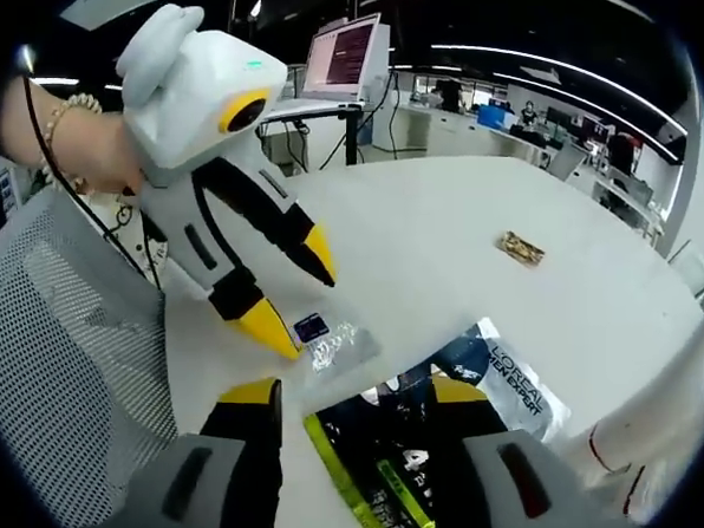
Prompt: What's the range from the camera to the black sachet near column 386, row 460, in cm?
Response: 11

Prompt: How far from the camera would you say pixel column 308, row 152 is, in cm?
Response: 188

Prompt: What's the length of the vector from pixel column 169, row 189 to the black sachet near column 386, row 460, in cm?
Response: 19

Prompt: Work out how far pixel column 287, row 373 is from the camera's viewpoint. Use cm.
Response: 15

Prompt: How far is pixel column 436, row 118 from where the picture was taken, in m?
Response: 2.39

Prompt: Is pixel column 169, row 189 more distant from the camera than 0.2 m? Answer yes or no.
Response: No

